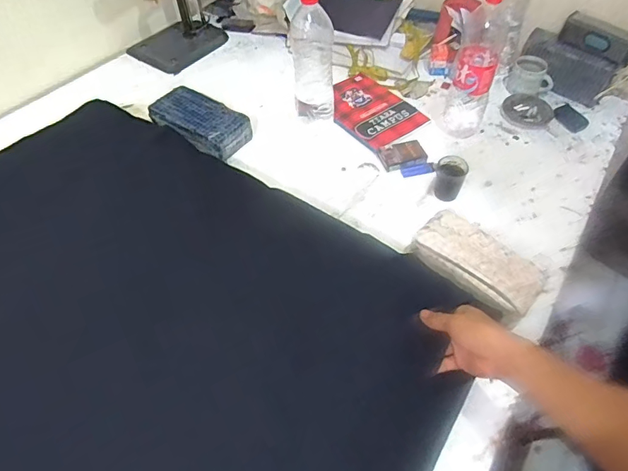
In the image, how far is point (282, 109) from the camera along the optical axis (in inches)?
43.71

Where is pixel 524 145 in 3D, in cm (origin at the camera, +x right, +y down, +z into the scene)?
(49.6, -21.3, 103.7)

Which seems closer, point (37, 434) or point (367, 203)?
point (37, 434)

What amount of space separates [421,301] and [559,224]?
0.416m

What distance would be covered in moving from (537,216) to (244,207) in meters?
0.584

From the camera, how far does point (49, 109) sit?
111.8 centimetres

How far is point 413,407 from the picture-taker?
0.610 metres

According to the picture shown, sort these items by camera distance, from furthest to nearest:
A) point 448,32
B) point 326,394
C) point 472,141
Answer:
point 448,32 → point 472,141 → point 326,394

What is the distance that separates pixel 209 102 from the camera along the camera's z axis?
1048mm

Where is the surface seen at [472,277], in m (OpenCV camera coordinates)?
(0.262, 0.068, 0.747)

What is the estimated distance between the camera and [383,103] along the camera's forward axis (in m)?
1.118

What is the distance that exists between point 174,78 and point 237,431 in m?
0.935

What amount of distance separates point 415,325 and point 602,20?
3.075ft

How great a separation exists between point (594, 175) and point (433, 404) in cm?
68.2

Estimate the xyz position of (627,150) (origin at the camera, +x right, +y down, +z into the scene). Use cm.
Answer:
(88.2, -24.1, 122.2)

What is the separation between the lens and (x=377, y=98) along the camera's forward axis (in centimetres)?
113.3

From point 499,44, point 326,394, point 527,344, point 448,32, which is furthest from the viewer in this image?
point 448,32

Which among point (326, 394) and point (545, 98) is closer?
point (326, 394)

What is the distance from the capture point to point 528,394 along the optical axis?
543mm

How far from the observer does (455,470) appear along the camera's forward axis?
2.133ft

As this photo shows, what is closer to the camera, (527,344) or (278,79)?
(527,344)

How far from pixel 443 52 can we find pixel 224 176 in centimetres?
70.6

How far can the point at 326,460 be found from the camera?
55.7 centimetres
